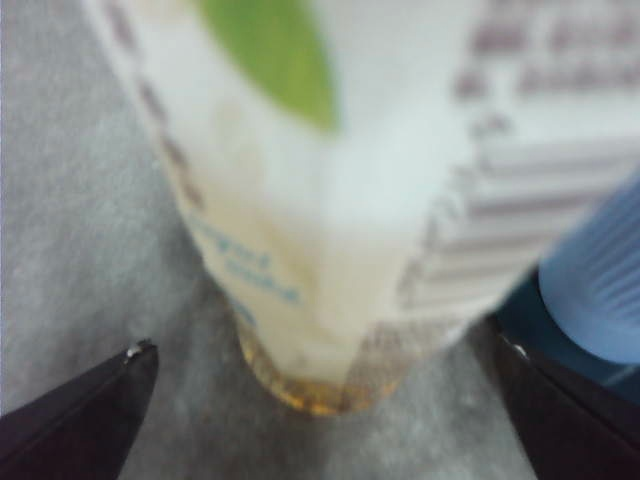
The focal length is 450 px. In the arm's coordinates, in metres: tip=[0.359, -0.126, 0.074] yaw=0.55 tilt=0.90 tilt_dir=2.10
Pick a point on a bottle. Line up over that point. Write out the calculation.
Bottle: at (330, 200)
Going straight down, the gripper lands at: (331, 350)
Offset right in the picture ≈ -0.003 m
Offset up in the picture ≈ -0.006 m, after correcting for the viewing angle (in raw pixels, the point is above the landing spot)
Picture right, in the arm's axes = (cos(yaw), sin(yaw)) = (cos(0.55), sin(0.55)) = (0.853, 0.523)
Picture up, in the arm's axes = (-sin(yaw), cos(yaw)) = (-0.523, 0.853)
Move = offset right × picture right + offset up × picture up = -0.003 × (0.853, 0.523) + (-0.006) × (-0.523, 0.853) = (0.001, -0.007) m
Goal = tip + move = (0.359, -0.126) + (0.001, -0.007) = (0.360, -0.133) m
Distance to move = √(0.001² + (-0.007)²) = 0.007 m
Lined up to begin with (within 0.02 m)? 0.007 < 0.02, so yes
